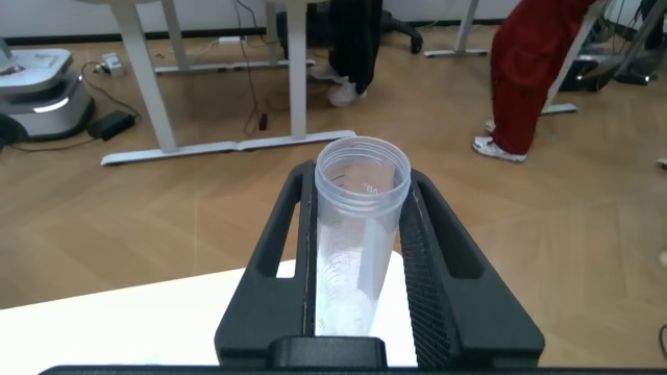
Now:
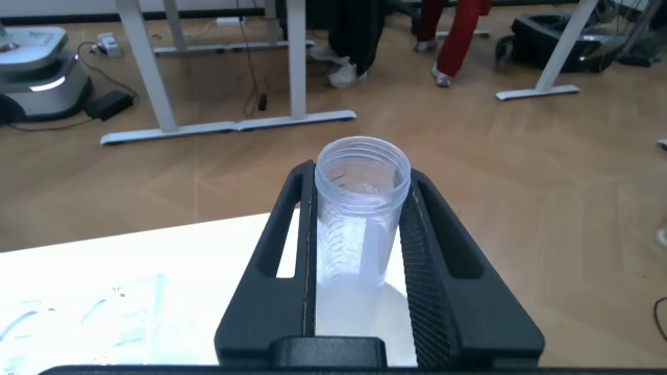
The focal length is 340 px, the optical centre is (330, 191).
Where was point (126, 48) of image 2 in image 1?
[128, 68]
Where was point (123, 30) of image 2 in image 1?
[124, 50]
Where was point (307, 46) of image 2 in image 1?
[308, 65]
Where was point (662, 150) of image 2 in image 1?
[662, 170]
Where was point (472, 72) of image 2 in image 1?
[472, 90]
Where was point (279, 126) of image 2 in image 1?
[280, 146]
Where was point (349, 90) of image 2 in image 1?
[349, 109]
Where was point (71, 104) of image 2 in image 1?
[73, 125]
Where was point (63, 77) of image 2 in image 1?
[66, 98]
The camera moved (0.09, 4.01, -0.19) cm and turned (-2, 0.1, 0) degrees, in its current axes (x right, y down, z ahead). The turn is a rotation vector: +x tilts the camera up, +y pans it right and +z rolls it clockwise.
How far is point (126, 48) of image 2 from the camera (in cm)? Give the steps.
Match in image 1: (128, 68)
Lens distortion: small
Corrected for the turn = (128, 68) rotated by (2, -0.1, 0) degrees = (124, 54)
Disparity in y = 54 - 48 = 6 px, too small to triangulate
Depth ≈ 222.1 cm
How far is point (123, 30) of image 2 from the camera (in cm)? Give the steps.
Match in image 1: (124, 50)
Lens distortion: small
Corrected for the turn = (124, 50) rotated by (2, -0.1, 0) degrees = (120, 36)
Disparity in y = 36 - 30 = 6 px, too small to triangulate
Depth ≈ 246.1 cm
